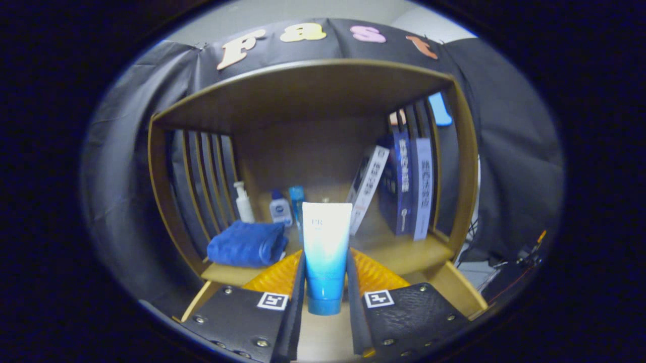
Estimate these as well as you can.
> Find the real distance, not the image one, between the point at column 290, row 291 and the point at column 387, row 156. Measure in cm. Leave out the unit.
35.0
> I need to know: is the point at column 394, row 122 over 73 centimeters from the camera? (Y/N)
N.
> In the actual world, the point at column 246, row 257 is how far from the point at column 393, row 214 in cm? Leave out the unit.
34.4
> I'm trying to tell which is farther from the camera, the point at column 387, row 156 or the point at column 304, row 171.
point at column 304, row 171
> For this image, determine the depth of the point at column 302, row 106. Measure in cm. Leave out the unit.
34.1
